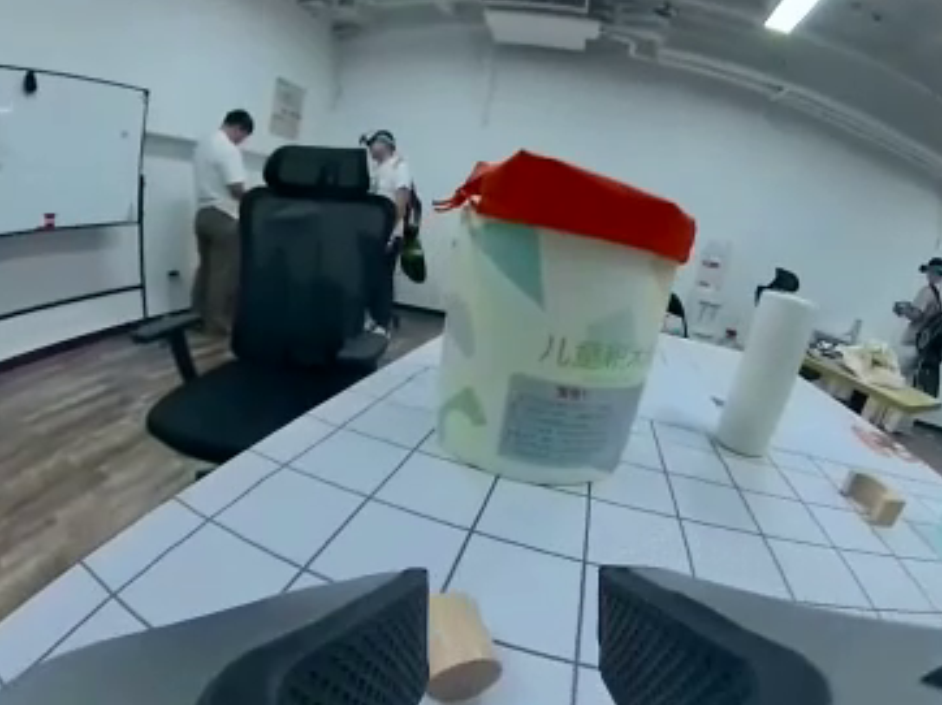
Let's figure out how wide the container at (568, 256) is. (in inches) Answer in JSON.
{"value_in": 6.0}
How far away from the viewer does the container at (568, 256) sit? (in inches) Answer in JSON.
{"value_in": 9.0}
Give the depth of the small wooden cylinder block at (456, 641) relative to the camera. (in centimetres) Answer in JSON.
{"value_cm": 12.7}
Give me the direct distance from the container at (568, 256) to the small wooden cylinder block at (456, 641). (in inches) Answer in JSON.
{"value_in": 8.1}
